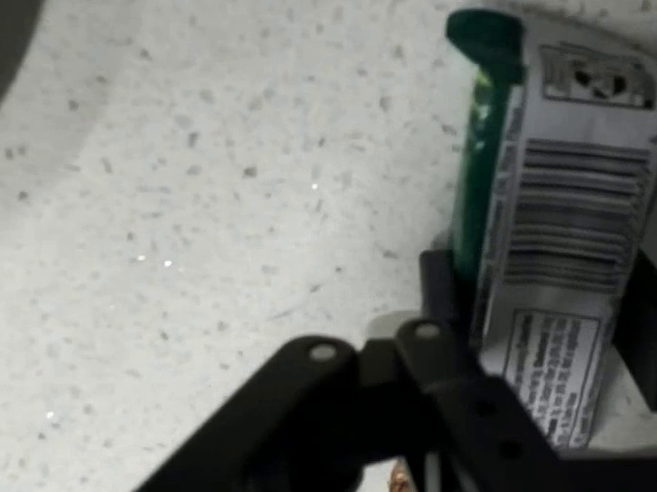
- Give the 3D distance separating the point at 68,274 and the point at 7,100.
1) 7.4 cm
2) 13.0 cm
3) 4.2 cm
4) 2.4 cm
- 3
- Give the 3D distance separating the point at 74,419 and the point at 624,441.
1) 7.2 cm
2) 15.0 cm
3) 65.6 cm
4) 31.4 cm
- 2
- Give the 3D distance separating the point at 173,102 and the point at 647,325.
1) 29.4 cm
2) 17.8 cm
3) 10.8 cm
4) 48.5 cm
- 3
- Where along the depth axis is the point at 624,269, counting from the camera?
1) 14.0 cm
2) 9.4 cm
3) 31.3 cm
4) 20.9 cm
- 1
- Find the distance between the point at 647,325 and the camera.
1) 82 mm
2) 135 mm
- 2
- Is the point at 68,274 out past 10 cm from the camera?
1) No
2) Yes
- 2
